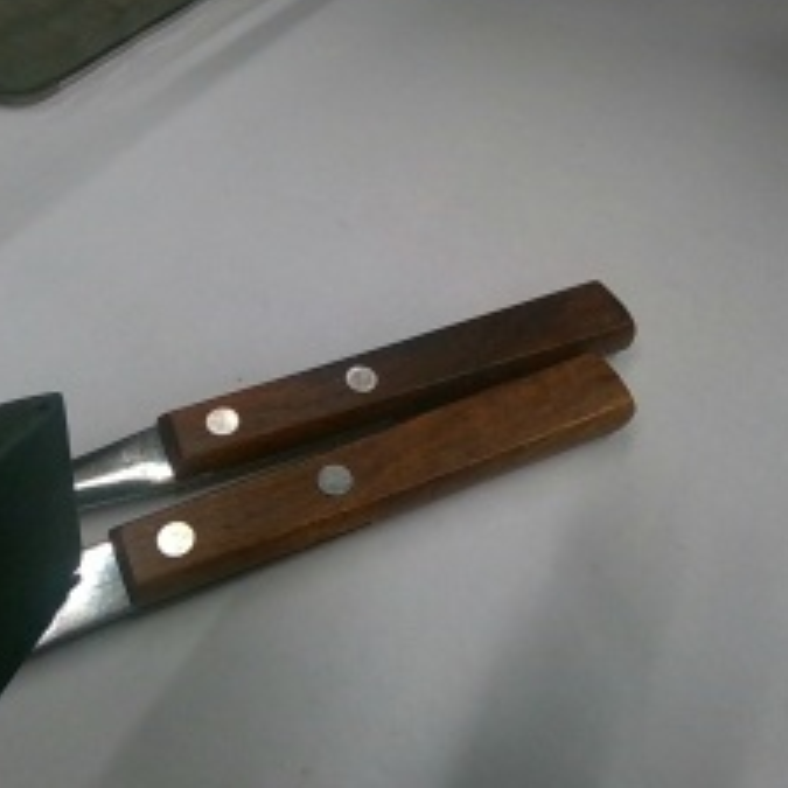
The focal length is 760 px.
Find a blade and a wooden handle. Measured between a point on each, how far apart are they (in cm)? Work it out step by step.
Blade: pixel (99, 604), depth ~ 11.9 cm
Wooden handle: pixel (327, 495), depth ~ 13.0 cm
Gap in the image plane ~ 3.9 cm
Depth gap = 13.0 - 11.9 = 1.1 cm
Total distance = sqrt(gap in the image plane**2 + depth gap**2) = sqrt(3.9**2 + 1.1**2) = 4.1 cm
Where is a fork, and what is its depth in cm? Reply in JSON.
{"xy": [222, 436], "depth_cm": 13.3}
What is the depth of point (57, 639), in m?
0.12
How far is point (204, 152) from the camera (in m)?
0.20
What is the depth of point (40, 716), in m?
0.11
